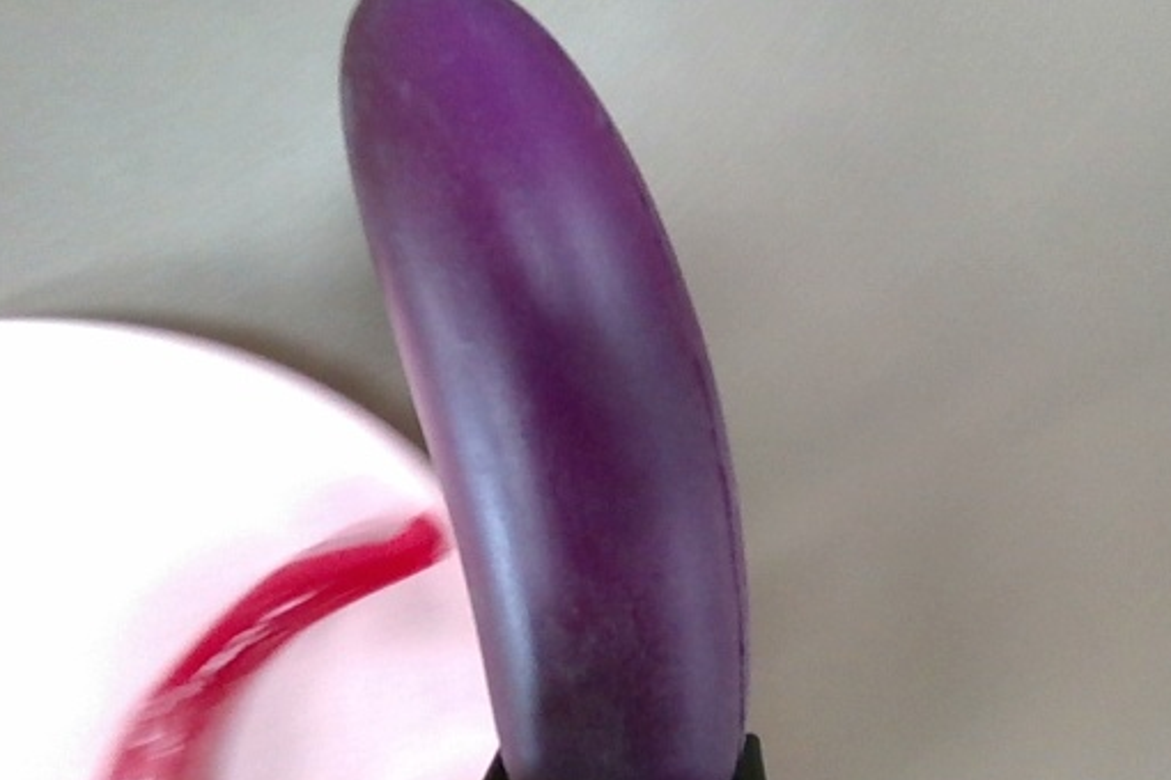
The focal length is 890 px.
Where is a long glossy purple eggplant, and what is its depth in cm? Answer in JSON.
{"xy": [536, 299], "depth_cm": 10.1}
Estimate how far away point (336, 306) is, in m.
0.212
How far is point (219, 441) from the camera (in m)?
0.204
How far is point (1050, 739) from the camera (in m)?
0.301
